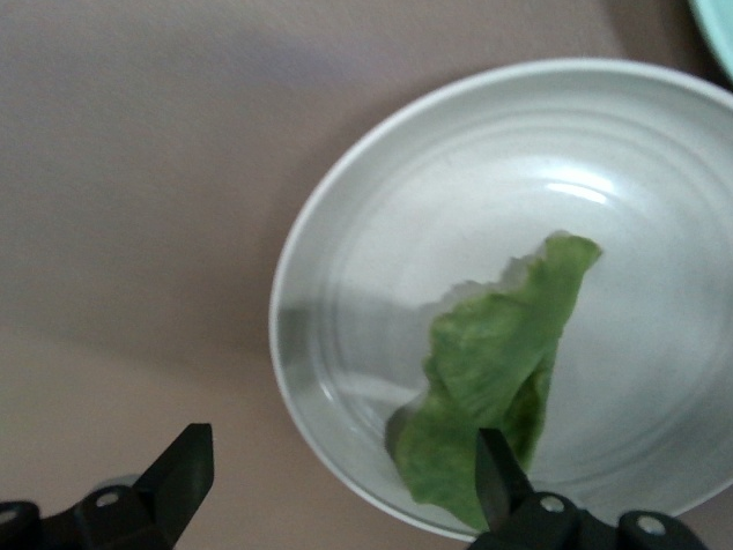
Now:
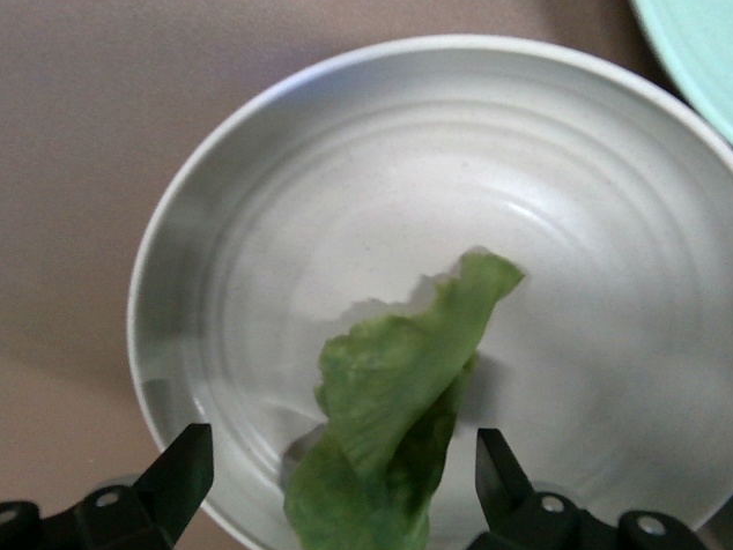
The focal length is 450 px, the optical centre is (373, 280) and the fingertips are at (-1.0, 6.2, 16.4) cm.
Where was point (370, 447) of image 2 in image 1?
[487, 401]
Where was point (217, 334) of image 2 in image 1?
[333, 320]
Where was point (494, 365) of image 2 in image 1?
[579, 330]
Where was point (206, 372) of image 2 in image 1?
[323, 353]
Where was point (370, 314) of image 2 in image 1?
[468, 294]
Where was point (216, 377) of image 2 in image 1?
[331, 357]
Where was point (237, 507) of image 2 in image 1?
[352, 468]
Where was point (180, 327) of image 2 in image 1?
[305, 315]
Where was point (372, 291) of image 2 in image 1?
[469, 274]
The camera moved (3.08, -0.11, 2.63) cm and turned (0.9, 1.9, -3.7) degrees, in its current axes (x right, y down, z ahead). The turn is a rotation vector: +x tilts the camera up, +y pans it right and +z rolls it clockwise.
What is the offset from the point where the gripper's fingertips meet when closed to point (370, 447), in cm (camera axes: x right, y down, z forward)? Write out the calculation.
Match in image 1: (487, 401)
Lens distortion: small
Corrected for the turn = (487, 401) rotated by (-0.9, -1.9, 3.7) degrees = (464, 414)
Disparity in x = 464 - 370 = 94 px
Pixels from centre = 464 - 373 = 91 px
Depth = (focal length * move right - pixels from centre * move ahead) / disparity = (450 * 3.08 - 91 * 2.63) / 94 = (1386 - 239.33) / 94 = 1146.67 / 94 = 12.2 cm
Right of the camera = (x - centre x) * depth / focal length = (370 - 373) * 12.2 / 450 = -0.1 cm
Down from the camera = (y - centre y) * depth / focal length = (447 - 280) * 12.2 / 450 = 4.5 cm
From the fingertips = (right, down, depth) - fingertips = (-0.1, 4.5, 12.2) - (-1.0, 6.2, 16.4) = (0.9, -1.7, -4.2) cm
Between the fingers? no
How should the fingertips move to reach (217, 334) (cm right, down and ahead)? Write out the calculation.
Match in image 1: (333, 320)
Lens distortion: small
Corrected for the turn = (333, 320) rotated by (-0.9, -1.9, 3.7) degrees = (315, 324)
Disparity in x = 315 - 217 = 98 px
Pixels from centre = 315 - 373 = -58 px
Depth = (focal length * move right - pixels from centre * move ahead) / disparity = (450 * 3.08 - (-58) * 2.63) / 98 = (1386 - (-152.54)) / 98 = 1538.54 / 98 = 15.7 cm
Right of the camera = (x - centre x) * depth / focal length = (217 - 373) * 15.7 / 450 = -5.4 cm
Down from the camera = (y - centre y) * depth / focal length = (334 - 280) * 15.7 / 450 = 1.9 cm
From the fingertips = (right, down, depth) - fingertips = (-5.4, 1.9, 15.7) - (-1.0, 6.2, 16.4) = (-4.4, -4.3, -0.7) cm
Between the fingers? no
